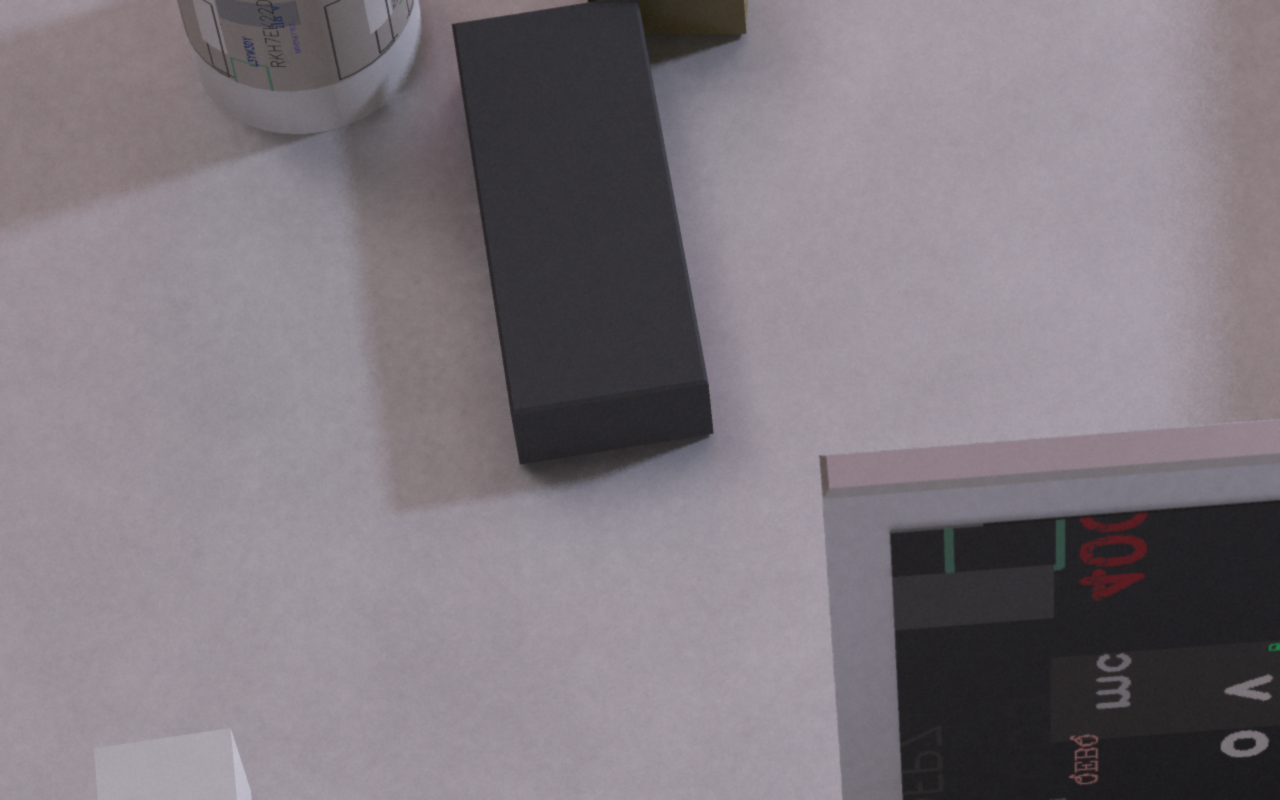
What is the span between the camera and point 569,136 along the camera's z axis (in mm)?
847

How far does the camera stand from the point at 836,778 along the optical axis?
785 mm

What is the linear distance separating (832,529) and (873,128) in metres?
0.30

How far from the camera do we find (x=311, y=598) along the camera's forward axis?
2.673 feet

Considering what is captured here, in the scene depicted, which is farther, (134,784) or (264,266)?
(264,266)

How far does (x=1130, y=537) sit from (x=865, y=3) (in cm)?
31.9

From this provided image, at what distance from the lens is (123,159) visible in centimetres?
87.6

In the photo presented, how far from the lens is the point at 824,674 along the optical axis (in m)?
0.80

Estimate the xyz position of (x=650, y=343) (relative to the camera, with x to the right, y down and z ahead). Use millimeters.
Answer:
(2, -11, 818)

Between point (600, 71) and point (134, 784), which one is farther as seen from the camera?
point (600, 71)

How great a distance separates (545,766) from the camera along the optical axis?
0.79 meters

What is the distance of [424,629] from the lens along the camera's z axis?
0.81 metres

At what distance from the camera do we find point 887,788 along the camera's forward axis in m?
0.63

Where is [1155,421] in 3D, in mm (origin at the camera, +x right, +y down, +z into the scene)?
(102, 4, 823)

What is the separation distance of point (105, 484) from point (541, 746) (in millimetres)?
108

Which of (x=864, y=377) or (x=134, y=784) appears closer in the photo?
(x=134, y=784)

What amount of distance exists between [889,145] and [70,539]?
188 mm

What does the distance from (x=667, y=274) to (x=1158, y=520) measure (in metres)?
0.26

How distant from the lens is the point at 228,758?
76.8 cm

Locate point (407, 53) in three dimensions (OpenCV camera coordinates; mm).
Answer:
(-49, -73, 877)

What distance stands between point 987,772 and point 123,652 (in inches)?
9.48
